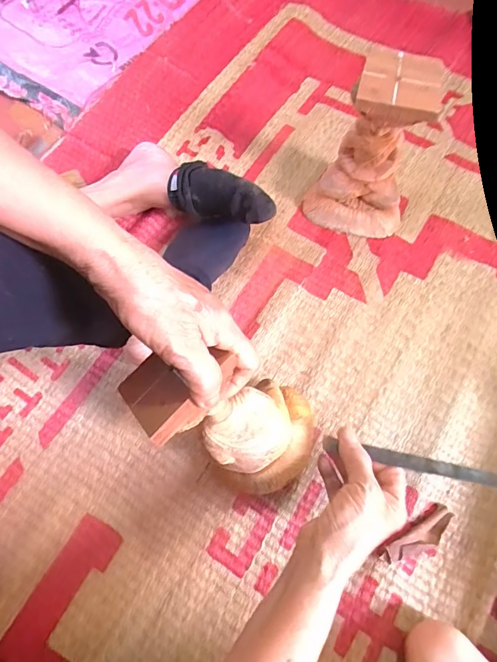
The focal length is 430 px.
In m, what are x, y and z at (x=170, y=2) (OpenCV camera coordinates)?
(-0.122, -0.514, 0.675)

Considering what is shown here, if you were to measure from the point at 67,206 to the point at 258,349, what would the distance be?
0.987ft

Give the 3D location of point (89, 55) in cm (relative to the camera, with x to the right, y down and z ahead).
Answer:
(-23.9, -41.5, 64.9)

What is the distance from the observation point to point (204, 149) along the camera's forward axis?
587 mm

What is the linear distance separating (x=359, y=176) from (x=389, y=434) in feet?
0.98

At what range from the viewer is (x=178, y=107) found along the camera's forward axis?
2.028 ft

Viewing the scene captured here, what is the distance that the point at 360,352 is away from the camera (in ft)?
1.63

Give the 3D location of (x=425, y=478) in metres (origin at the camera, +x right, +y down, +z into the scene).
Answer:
(0.181, 0.152, 0.442)

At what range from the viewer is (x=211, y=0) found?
668mm

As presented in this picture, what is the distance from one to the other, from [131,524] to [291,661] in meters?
0.21

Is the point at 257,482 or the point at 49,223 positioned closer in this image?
the point at 49,223

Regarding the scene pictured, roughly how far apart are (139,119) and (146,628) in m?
0.62

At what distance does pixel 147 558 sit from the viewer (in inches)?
16.69

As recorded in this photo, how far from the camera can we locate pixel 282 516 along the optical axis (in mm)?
438

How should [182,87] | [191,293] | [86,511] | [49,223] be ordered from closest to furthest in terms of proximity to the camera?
[49,223] < [191,293] < [86,511] < [182,87]

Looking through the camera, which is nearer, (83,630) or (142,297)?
(142,297)

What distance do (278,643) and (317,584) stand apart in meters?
0.05

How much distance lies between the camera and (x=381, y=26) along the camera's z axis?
0.68 metres

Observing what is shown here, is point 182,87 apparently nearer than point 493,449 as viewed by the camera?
No

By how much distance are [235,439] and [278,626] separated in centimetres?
13.2

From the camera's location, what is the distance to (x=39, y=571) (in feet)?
1.36

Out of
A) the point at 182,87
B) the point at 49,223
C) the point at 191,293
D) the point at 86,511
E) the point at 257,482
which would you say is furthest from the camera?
the point at 182,87

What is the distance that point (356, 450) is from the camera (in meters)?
0.38
